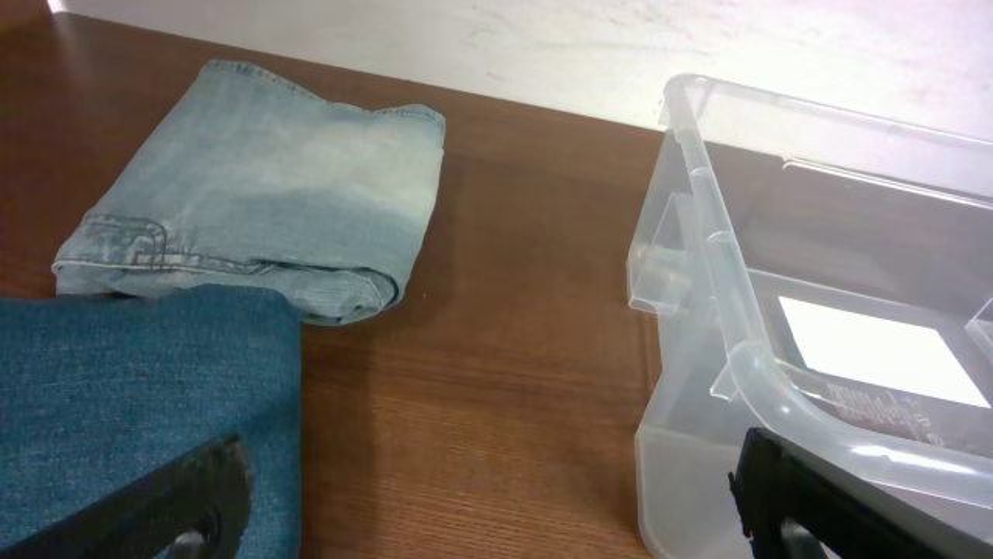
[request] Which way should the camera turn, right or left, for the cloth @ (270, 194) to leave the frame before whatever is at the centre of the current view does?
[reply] right
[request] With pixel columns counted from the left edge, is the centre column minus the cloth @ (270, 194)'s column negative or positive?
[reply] positive
